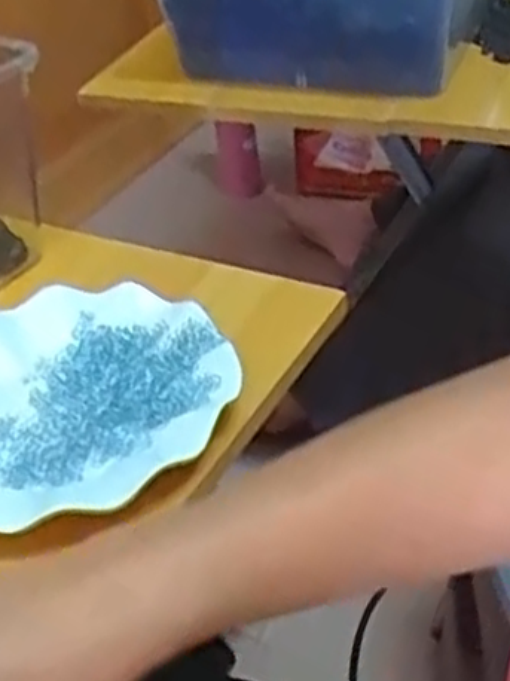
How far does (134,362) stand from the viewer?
553 millimetres

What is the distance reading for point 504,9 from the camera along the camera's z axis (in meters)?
0.917

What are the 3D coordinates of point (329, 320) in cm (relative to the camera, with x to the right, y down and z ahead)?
(4.8, -1.3, 62.7)

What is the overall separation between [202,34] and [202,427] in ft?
1.613

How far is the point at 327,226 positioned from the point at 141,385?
1056 millimetres

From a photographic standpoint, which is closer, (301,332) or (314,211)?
(301,332)

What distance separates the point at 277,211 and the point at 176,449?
1.126 m

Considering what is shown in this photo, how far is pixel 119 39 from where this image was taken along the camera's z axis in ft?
5.441

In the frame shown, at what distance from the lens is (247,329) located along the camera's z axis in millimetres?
652

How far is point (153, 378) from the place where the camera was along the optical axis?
54.0cm

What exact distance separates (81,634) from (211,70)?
0.697m

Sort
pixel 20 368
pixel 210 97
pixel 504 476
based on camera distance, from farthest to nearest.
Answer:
pixel 210 97 → pixel 20 368 → pixel 504 476

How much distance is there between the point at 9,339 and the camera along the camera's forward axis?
1.941 ft

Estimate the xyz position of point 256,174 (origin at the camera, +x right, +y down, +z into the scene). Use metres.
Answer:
(0.003, -0.303, 1.768)

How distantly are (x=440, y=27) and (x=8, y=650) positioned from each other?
655 mm

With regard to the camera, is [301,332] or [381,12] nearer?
[301,332]

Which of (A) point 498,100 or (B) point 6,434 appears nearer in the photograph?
(B) point 6,434

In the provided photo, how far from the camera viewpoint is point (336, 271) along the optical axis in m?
1.576

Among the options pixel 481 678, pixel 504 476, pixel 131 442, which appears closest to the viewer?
pixel 504 476

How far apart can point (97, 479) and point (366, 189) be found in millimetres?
1268

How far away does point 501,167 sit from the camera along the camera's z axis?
881 mm

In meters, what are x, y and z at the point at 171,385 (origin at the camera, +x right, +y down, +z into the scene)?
(-0.044, 0.024, 0.534)

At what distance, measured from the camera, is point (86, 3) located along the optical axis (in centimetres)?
160.2
